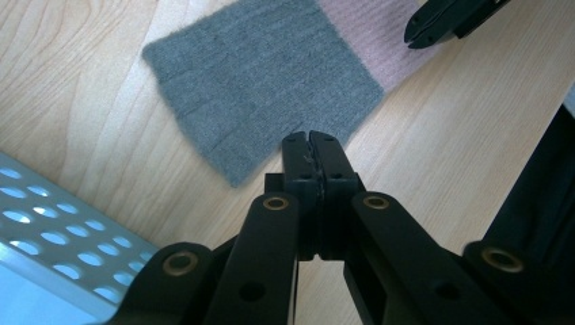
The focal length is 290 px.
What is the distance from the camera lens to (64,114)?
159 millimetres

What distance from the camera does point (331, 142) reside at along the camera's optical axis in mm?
119

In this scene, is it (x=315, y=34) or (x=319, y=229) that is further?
(x=315, y=34)

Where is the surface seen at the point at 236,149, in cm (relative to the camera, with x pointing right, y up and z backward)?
(-2.8, 0.7, -17.0)

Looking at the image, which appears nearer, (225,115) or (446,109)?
(225,115)

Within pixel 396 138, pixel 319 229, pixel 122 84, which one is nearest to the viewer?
pixel 319 229

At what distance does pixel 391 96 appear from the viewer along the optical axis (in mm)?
184

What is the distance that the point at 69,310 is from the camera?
0.507 feet

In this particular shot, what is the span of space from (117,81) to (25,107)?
4.9 centimetres

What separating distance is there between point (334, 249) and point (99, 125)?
0.146 meters

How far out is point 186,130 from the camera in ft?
0.547

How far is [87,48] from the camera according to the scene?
16.2cm

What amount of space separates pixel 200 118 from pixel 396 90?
0.122 metres

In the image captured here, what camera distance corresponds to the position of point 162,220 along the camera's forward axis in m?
0.164

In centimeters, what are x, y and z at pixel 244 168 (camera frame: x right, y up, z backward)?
(-2.4, -0.4, -17.0)

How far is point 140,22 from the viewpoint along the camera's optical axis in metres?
0.166

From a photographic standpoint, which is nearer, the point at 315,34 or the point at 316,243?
the point at 316,243

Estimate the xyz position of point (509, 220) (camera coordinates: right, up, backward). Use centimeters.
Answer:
(15.3, -4.0, -20.0)

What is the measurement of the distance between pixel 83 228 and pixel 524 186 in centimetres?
26.3

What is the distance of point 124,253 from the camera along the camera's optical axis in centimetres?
13.0

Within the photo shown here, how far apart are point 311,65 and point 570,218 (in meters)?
0.210

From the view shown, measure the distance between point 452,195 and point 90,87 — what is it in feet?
0.742

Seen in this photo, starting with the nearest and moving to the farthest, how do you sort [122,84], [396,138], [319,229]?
1. [319,229]
2. [122,84]
3. [396,138]
